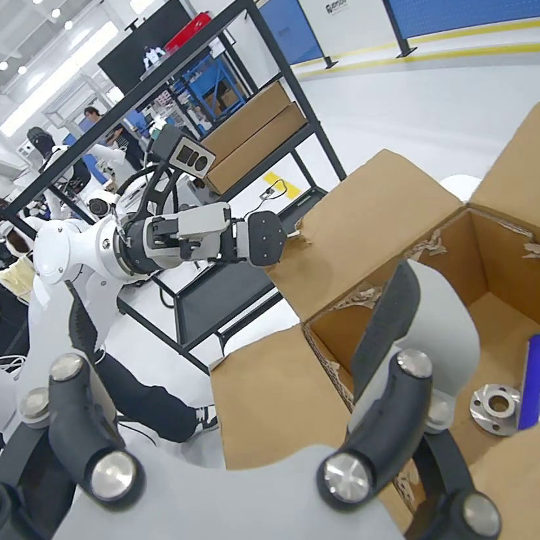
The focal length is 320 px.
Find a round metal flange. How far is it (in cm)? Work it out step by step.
Pixel: (494, 405)
Opposite edges: (491, 432), (497, 384)
Apparent size = √((497 - 491)² + (432 - 384)²) = 48 px
Real size ≈ 5.1 cm
Distance = focal length · real size / apparent size = 320 · 5.1 / 48 = 34.0 cm
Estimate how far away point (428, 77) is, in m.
2.111
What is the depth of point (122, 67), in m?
3.231
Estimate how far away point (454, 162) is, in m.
1.464
